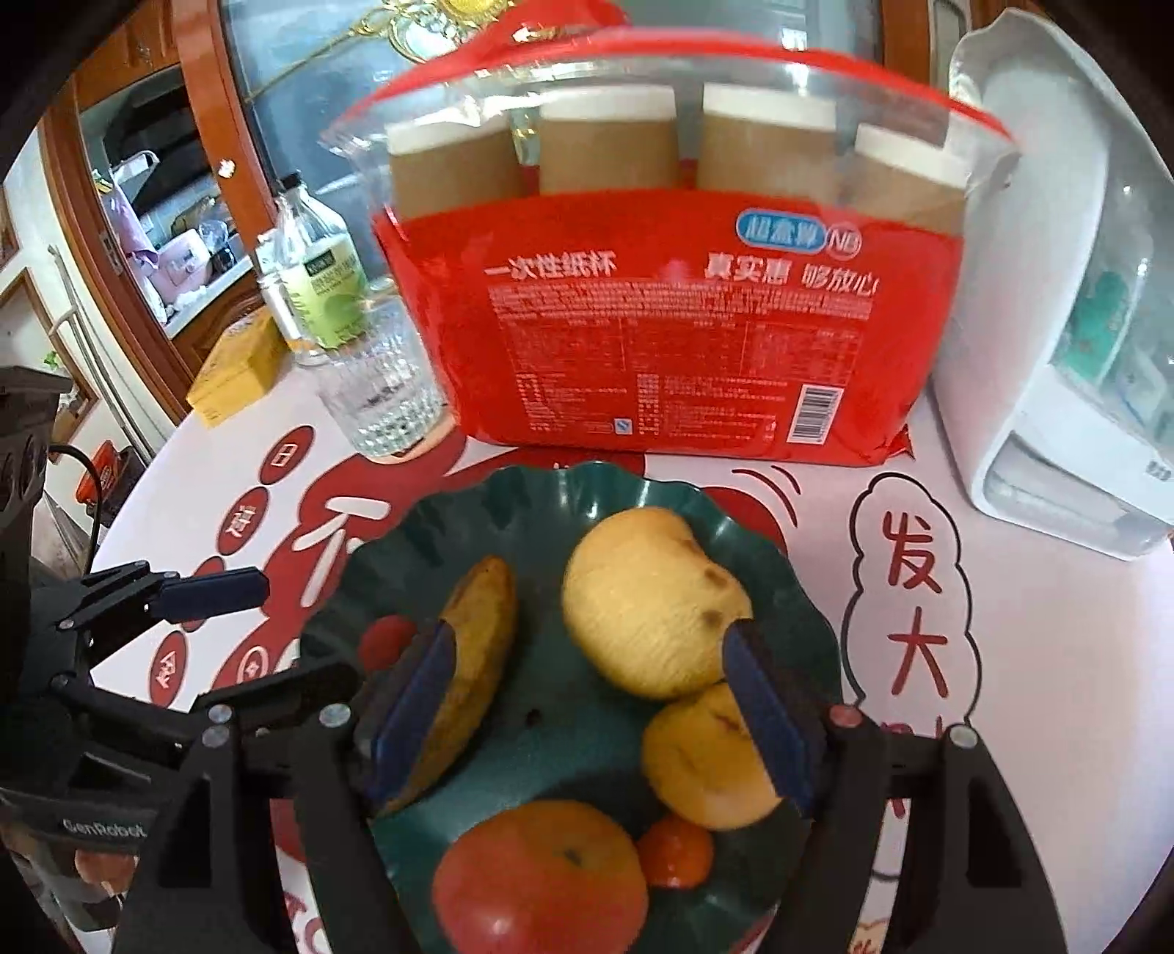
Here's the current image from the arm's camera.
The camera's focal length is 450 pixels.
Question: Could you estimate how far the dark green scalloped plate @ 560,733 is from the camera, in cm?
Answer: 16.5 centimeters

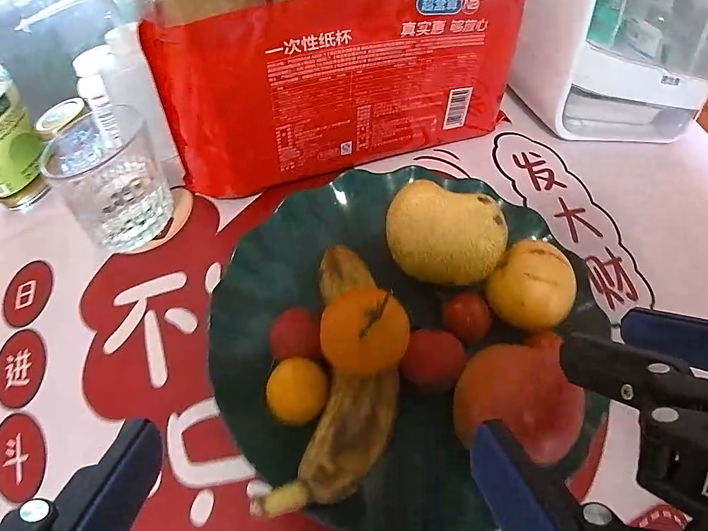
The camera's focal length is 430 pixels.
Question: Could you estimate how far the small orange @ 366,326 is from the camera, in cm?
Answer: 17.0 centimeters

